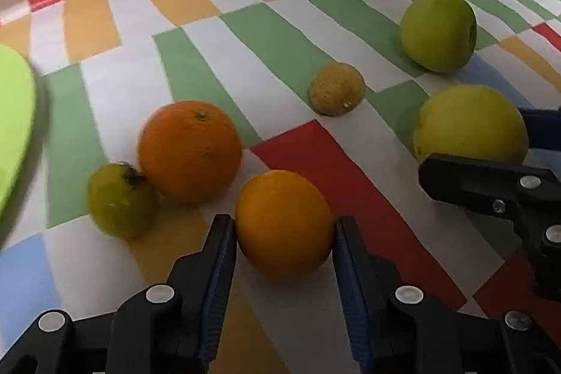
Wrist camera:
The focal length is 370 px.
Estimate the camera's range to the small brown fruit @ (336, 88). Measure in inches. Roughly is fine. 7in
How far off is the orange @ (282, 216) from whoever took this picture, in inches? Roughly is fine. 4in
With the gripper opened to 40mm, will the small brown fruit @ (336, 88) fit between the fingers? yes
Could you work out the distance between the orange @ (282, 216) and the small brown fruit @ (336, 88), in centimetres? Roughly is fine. 8cm
